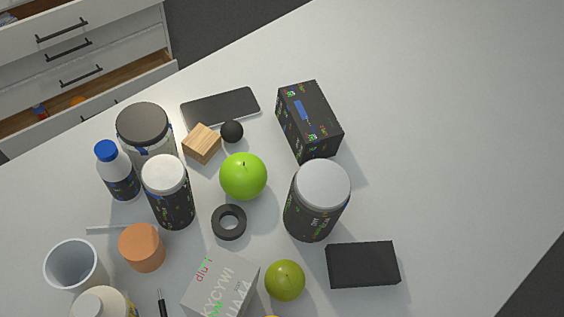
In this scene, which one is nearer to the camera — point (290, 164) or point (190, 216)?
point (190, 216)

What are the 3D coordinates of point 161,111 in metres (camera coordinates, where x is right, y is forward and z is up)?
(-0.193, 0.642, 0.074)

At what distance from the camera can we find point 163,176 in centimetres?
53.7

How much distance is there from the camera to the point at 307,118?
0.699 meters

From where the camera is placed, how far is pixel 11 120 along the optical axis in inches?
63.44

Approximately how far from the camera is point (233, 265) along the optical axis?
51.1cm

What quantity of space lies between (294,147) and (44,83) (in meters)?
1.217

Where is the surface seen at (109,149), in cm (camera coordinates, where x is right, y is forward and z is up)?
(-24.0, 55.7, 1.2)

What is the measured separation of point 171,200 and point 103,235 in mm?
171

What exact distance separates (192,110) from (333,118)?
0.875 feet

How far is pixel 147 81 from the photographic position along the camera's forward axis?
1720mm

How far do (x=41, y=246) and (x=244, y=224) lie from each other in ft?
1.032

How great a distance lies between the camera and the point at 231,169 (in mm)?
640

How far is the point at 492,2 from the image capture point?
1034 mm

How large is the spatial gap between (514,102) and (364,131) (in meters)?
0.345

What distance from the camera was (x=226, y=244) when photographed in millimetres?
651

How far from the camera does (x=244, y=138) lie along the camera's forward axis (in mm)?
755

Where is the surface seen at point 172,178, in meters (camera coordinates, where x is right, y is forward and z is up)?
(-0.147, 0.537, -0.027)

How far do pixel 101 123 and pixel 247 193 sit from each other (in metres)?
0.318
